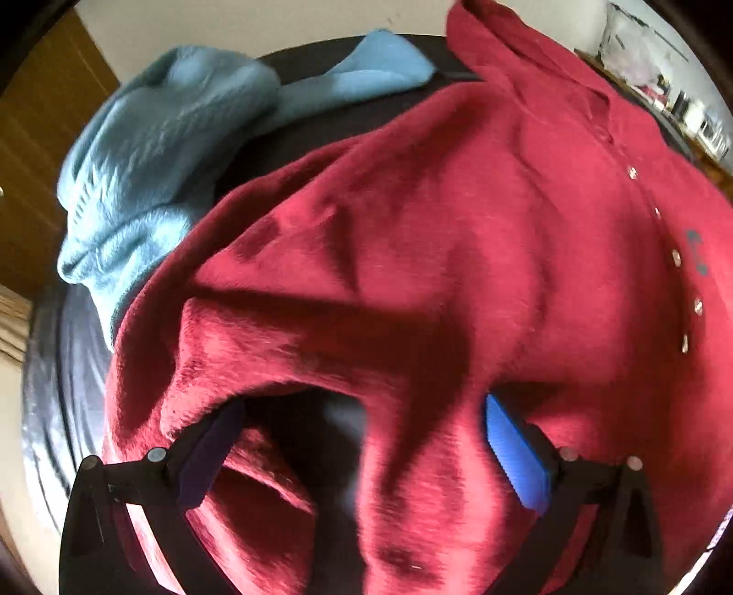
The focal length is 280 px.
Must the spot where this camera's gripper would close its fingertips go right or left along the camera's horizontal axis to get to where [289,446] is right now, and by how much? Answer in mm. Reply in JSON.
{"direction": "left", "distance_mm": 30}

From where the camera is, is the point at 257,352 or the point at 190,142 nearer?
the point at 257,352

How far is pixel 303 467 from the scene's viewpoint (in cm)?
10.0

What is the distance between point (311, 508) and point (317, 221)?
0.417ft

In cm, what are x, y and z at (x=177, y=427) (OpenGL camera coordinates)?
(-6.9, -4.4, -8.3)

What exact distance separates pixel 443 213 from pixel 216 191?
0.156 m

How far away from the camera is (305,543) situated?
3.44 inches

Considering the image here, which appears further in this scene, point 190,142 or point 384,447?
point 190,142

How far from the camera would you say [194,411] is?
3.33 inches

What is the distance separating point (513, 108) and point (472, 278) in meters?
0.161

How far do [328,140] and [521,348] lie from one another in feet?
0.574

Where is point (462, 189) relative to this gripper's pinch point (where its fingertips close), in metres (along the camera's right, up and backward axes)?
(0.053, 0.098, -0.001)

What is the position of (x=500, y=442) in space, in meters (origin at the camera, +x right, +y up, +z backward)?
(0.049, -0.047, -0.084)

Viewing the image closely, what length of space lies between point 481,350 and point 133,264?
209 mm

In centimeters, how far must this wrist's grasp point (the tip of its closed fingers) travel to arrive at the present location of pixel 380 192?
9.3

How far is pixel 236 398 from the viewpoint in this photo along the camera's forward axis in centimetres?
9.4

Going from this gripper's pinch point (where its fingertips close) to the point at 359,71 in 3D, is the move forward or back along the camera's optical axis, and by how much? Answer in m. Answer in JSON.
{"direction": "forward", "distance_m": 0.046}

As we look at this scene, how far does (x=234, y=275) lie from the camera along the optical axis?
0.119 m

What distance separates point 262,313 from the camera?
0.362 ft

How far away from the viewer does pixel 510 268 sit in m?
0.115

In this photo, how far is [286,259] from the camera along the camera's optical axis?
0.388ft

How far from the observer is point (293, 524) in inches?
3.55

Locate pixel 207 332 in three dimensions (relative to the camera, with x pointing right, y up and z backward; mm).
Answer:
(-64, -9, -104)

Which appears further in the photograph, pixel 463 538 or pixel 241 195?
pixel 241 195

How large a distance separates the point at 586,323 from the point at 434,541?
117 millimetres
